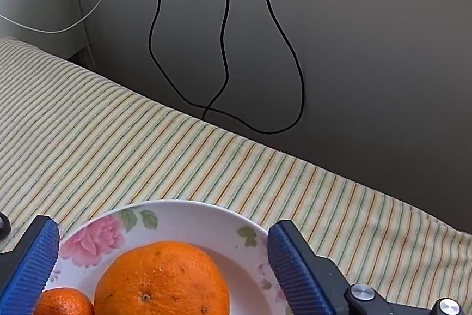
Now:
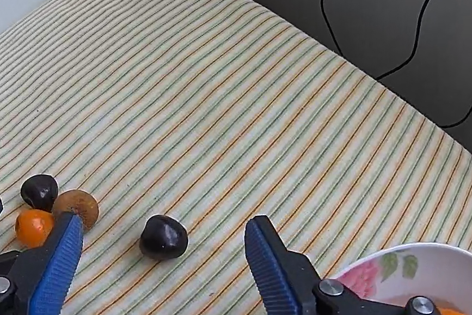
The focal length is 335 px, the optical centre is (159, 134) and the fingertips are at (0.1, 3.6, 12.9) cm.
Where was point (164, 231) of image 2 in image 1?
out of view
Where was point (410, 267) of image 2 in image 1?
[150, 219]
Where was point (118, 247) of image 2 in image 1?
out of view
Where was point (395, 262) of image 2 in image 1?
[134, 217]
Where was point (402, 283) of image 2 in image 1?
[146, 232]
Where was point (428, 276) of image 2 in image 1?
[171, 225]
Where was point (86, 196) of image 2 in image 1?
out of view
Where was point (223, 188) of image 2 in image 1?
[35, 191]
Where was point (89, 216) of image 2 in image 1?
out of view
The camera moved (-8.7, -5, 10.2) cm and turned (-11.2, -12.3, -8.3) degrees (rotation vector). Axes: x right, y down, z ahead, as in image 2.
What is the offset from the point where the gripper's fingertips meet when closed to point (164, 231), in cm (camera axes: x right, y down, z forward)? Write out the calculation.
Match in image 1: out of view, so can't triangulate
Depth ≈ 16.8 cm
Right of the camera = (x - centre x) * depth / focal length = (164 - 159) * 16.8 / 335 = 0.3 cm
Down from the camera = (y - centre y) * depth / focal length = (231 - 134) * 16.8 / 335 = 4.9 cm
Offset = (right, down, depth) - fingertips = (0.3, 4.9, 16.8) - (0.1, 3.6, 12.9) = (0.2, 1.3, 3.9) cm
Between the fingers? no
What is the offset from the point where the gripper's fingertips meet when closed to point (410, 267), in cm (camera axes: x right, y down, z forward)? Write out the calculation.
Match in image 1: (150, 219)
Lens distortion: too large to triangulate
Depth ≈ 12.0 cm
Right of the camera ≈ 12.3 cm
Down from the camera ≈ 6.5 cm
Offset = (right, down, depth) - fingertips = (12.3, 6.5, 12.0) - (0.1, 3.6, 12.9) = (12.2, 2.9, -0.9) cm
Between the fingers? no
